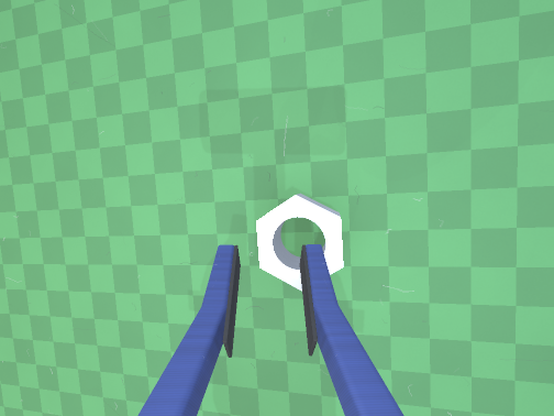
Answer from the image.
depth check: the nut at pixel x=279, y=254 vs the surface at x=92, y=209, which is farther That's the surface at x=92, y=209.
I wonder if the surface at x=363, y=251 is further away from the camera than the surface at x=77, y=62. no
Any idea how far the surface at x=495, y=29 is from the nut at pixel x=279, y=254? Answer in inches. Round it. Approximately 5 inches.
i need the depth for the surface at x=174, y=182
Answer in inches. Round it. About 6 inches.
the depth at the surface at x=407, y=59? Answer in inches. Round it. Close to 5 inches.
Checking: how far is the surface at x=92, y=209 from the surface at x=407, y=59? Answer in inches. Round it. 8 inches or so.
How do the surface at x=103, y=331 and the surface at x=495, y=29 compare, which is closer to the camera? Looks like the surface at x=495, y=29.
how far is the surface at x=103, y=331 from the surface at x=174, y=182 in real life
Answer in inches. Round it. I'd say 4 inches.
